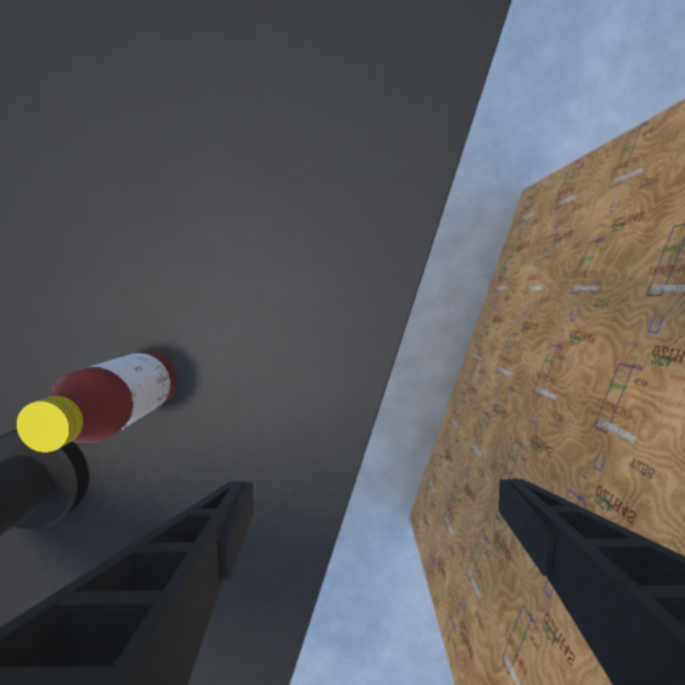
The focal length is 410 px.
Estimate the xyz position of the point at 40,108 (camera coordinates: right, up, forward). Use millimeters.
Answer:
(-246, 191, 336)

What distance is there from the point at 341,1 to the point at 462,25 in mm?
97

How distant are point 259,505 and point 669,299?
1.680ft

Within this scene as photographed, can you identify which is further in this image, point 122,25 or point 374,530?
point 374,530

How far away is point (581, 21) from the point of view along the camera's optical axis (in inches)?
40.36

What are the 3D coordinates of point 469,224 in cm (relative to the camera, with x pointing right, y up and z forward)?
(33.5, 31.2, 109.1)

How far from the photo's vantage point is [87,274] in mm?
353

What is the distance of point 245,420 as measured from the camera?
1.209 ft

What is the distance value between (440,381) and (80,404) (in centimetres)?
99.7

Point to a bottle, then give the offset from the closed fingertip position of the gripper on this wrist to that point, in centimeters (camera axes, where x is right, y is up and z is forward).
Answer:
[98, 401], offset (-16.5, 0.6, 14.5)

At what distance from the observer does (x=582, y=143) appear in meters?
1.062

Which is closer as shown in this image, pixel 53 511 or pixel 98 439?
pixel 98 439

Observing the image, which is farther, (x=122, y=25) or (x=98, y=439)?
(x=122, y=25)

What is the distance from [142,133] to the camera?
1.108 ft

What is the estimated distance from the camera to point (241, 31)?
1.073 ft

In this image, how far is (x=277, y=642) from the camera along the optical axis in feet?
1.302

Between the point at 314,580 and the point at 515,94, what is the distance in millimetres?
1176

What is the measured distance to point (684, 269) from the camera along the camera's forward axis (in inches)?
18.69
